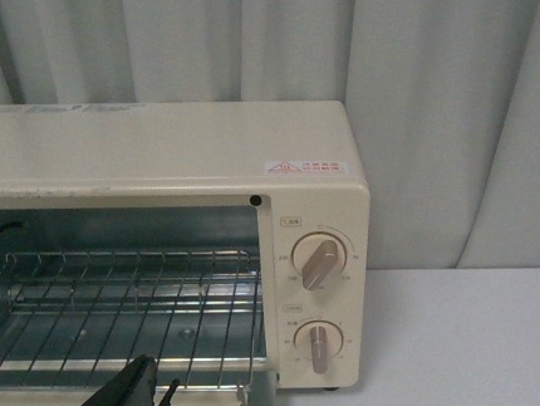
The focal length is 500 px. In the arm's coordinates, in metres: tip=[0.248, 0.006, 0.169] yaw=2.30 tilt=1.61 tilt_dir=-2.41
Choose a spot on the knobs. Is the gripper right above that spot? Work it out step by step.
Knobs: pixel (322, 263)
Where the gripper would land: below the picture
Gap right in the picture ~ 0.005 m
Gap up in the picture ~ 0.206 m
Picture right, in the arm's axes = (cos(yaw), sin(yaw)) = (cos(2.30), sin(2.30)) = (-0.666, 0.746)
Picture up, in the arm's axes = (-sin(yaw), cos(yaw)) = (-0.746, -0.666)
Move = gap right * picture right + gap up * picture up = 0.005 * (-0.666, 0.746) + 0.206 * (-0.746, -0.666) = (-0.157, -0.133) m
New position = tip + move = (0.248, 0.006) + (-0.157, -0.133) = (0.091, -0.127) m
Distance to move = sqrt((-0.157)**2 + (-0.133)**2) = 0.206 m
Lined up (within 0.02 m)? 0.206 >= 0.02, so no
